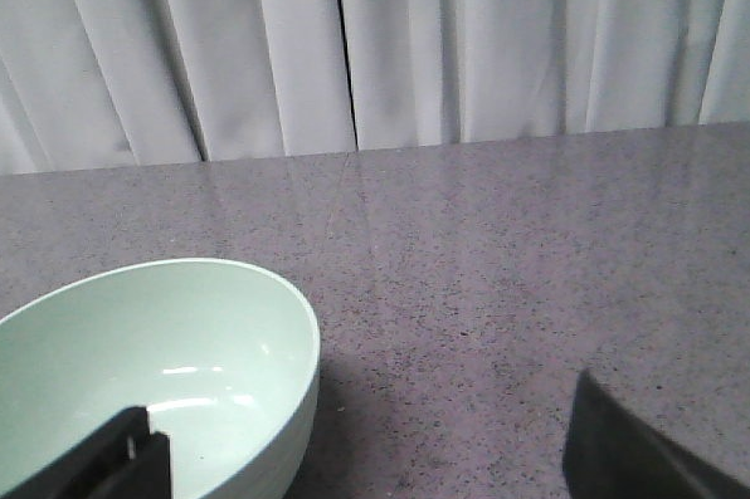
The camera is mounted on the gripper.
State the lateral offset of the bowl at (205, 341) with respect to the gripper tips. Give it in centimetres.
left by 9.8

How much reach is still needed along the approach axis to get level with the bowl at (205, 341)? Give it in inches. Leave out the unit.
10.2

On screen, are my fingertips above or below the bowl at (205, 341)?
below

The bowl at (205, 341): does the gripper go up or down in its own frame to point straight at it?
down

